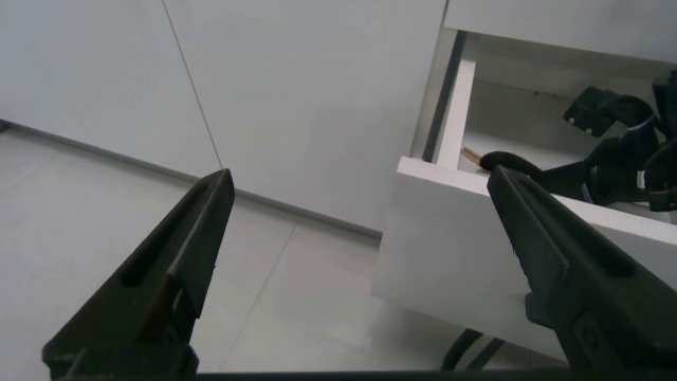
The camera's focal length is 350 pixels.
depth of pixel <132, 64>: 59.3 cm
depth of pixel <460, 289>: 33.7 cm
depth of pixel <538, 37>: 36.1 cm
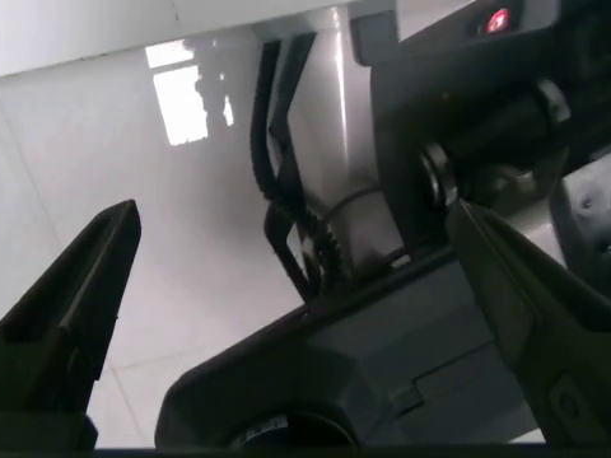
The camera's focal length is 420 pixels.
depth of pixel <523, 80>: 50.0 cm
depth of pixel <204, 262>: 68.7 cm
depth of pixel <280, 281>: 74.5 cm
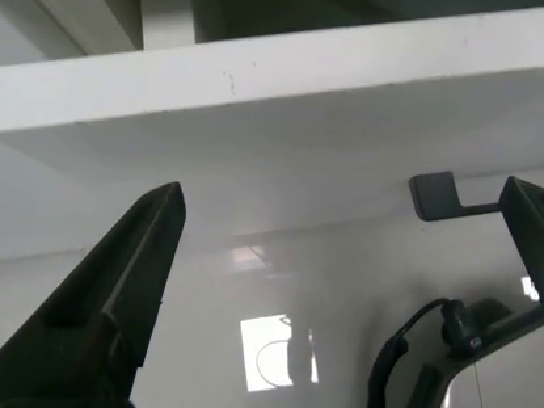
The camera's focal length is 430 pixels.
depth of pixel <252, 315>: 58.0 cm
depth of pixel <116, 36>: 15.4 cm
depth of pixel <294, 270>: 58.9 cm
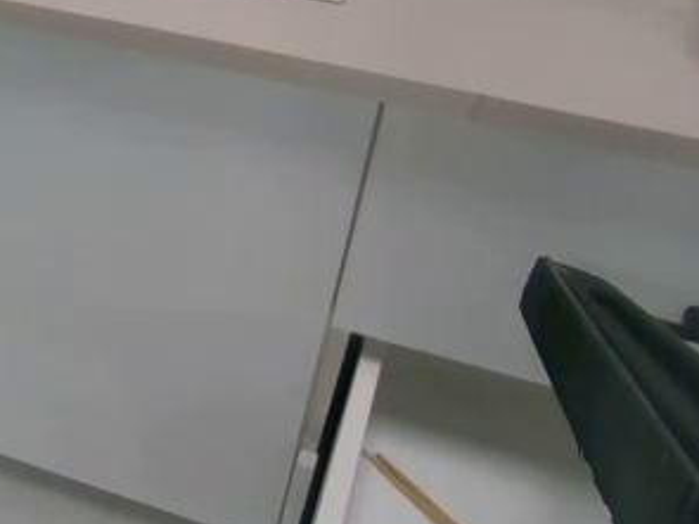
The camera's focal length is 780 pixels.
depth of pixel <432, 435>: 76.6 cm
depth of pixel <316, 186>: 52.2 cm
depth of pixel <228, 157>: 51.7 cm
